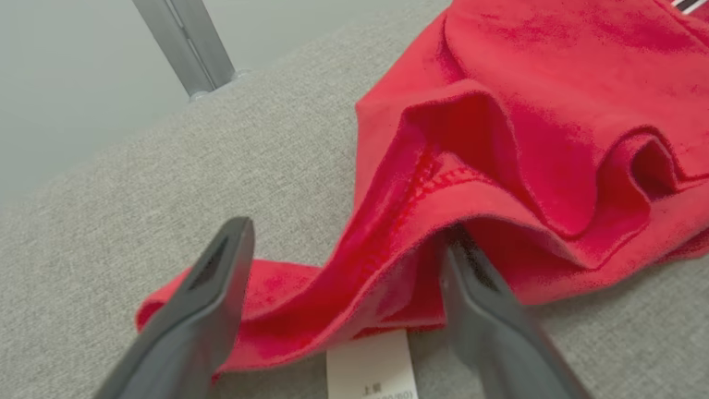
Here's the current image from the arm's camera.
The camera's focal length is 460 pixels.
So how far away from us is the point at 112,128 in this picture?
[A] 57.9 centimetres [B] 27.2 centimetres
[A]

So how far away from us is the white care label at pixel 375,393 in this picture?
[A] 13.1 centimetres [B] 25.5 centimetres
[A]

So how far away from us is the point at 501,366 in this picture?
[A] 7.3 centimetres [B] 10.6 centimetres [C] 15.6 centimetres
[A]

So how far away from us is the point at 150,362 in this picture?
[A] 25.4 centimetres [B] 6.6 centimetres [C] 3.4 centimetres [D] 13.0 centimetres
[B]

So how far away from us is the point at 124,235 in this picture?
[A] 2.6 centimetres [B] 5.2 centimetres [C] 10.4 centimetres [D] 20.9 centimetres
[D]

